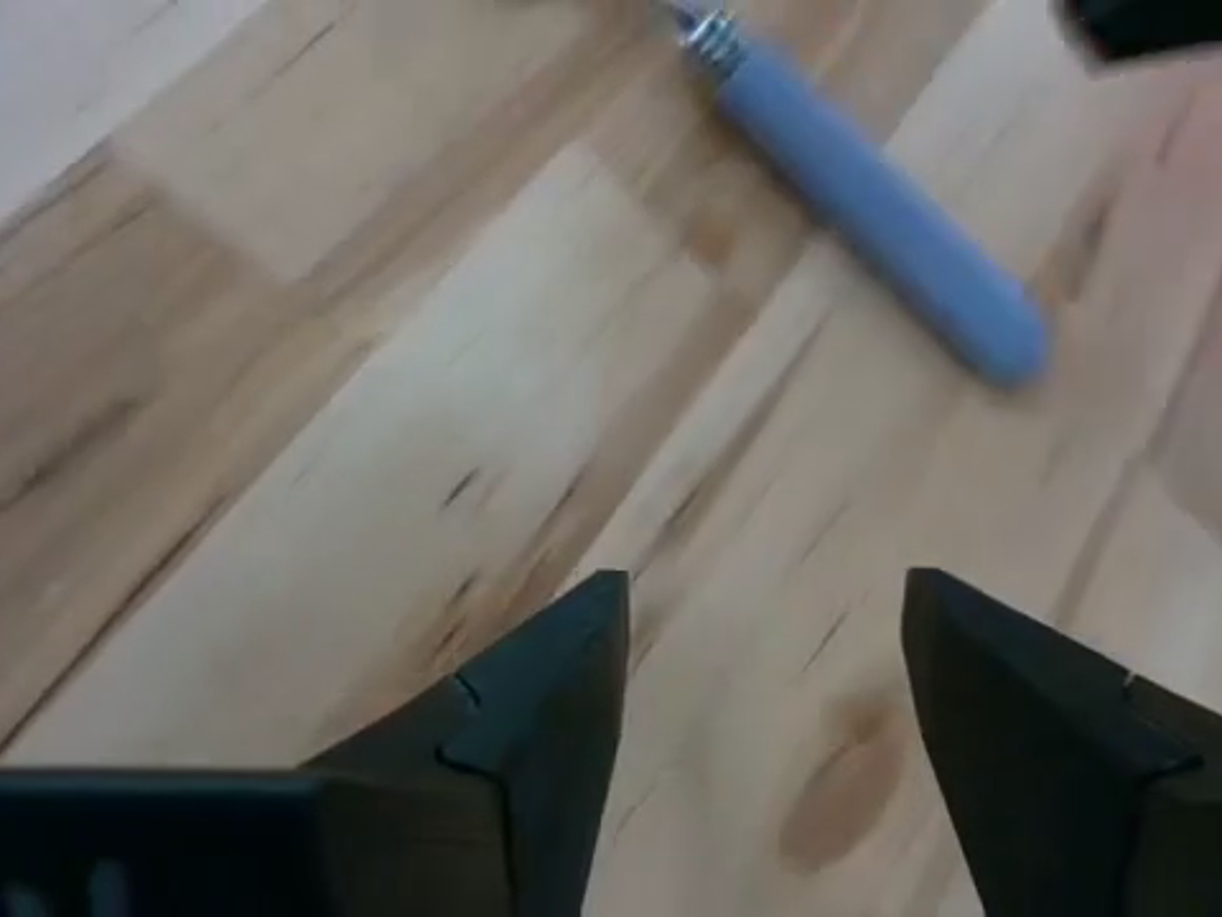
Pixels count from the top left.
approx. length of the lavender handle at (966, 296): 3.4 inches
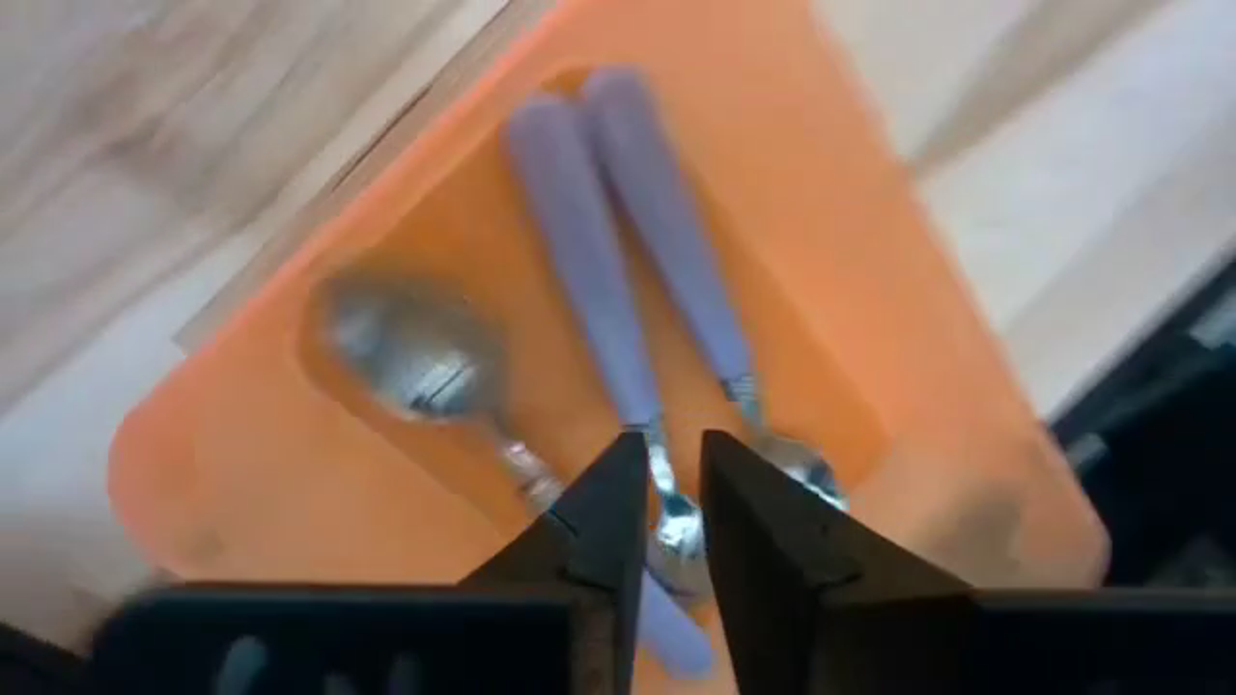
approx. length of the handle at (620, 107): 3.3 inches
